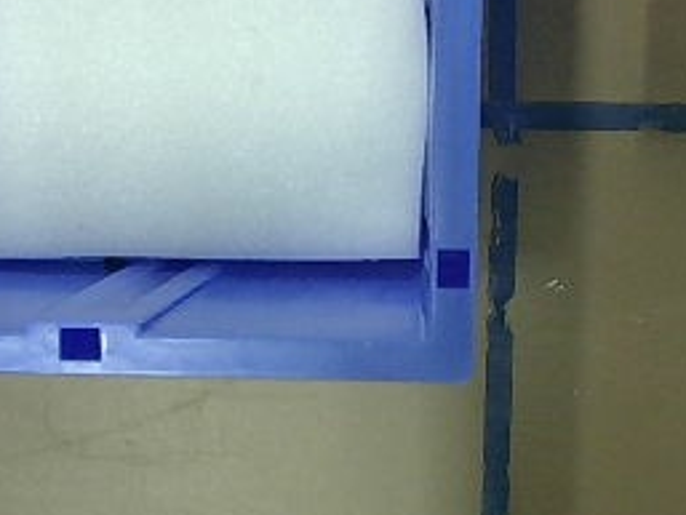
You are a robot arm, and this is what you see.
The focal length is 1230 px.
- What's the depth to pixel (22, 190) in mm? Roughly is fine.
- That's 419 mm.
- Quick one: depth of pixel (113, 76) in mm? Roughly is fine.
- Depth: 414 mm.
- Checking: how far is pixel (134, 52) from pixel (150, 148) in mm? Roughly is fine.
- They're about 32 mm apart.
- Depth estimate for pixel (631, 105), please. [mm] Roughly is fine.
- I'd estimate 435 mm.
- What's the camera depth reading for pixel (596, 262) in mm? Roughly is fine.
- It's roughly 441 mm from the lens.
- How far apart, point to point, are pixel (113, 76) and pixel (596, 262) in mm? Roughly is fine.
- My estimate is 180 mm.
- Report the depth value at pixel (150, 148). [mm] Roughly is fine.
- Around 415 mm.
